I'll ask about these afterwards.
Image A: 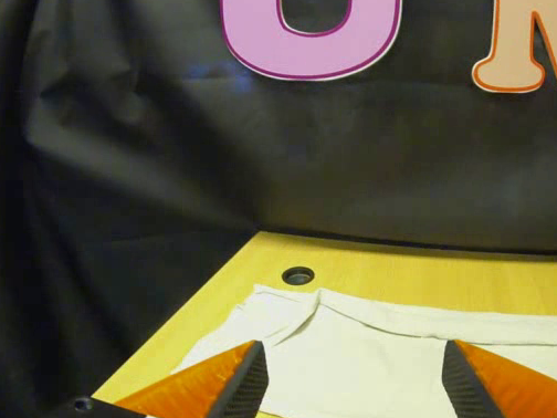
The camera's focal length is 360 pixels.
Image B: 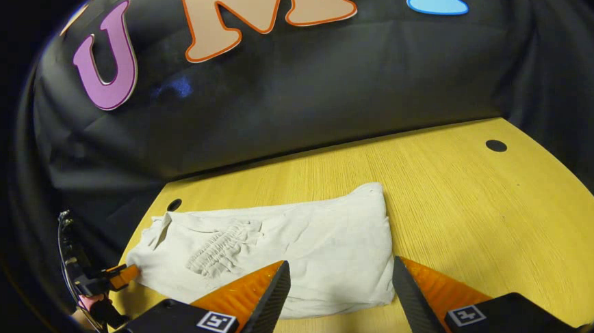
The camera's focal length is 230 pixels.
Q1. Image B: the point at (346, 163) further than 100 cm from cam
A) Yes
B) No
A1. B

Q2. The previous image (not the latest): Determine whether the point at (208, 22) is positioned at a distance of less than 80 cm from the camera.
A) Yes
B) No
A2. A

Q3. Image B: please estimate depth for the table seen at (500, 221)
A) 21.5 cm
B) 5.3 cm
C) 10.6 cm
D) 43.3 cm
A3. A

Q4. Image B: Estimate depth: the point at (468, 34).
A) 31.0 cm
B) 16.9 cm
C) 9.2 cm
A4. A

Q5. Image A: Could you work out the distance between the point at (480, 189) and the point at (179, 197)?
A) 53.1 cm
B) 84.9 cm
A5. A

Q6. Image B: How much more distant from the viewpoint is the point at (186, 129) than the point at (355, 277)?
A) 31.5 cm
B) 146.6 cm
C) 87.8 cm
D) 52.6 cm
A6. A

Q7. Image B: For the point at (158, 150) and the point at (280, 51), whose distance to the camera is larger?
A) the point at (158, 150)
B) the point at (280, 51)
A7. A

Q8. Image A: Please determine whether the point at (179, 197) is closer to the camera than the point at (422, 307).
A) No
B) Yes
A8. A

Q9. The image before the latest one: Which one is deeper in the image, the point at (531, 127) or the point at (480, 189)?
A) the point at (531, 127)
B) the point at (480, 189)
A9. B

